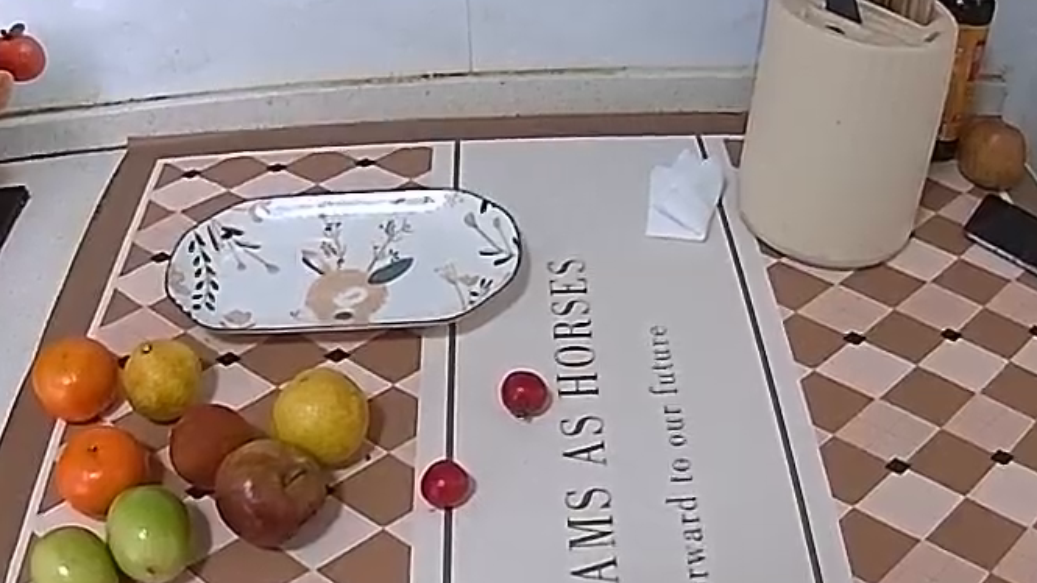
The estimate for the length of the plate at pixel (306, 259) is 28.3 cm.
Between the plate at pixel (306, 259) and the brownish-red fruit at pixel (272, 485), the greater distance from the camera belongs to the plate.
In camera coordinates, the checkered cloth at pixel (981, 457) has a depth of 61.3 cm.
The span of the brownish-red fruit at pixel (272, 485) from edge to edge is 6.5 cm.
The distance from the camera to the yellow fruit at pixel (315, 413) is 60.6 cm.
